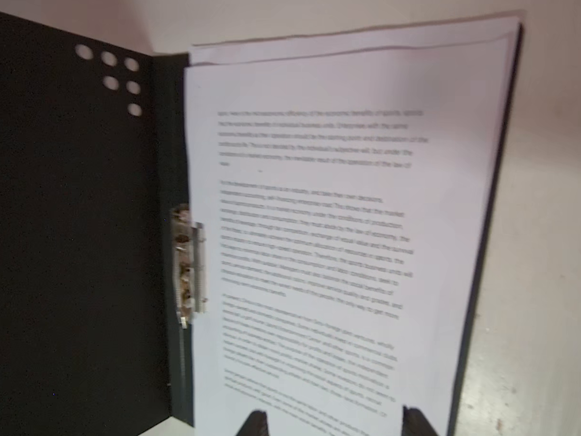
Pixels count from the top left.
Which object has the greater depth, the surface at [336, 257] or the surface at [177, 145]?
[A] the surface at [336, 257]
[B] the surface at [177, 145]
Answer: B
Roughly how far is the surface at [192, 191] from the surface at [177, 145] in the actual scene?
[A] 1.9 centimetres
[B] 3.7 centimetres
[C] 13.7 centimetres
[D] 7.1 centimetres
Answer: B
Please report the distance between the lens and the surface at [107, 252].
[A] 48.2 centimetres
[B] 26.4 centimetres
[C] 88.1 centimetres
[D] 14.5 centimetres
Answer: B
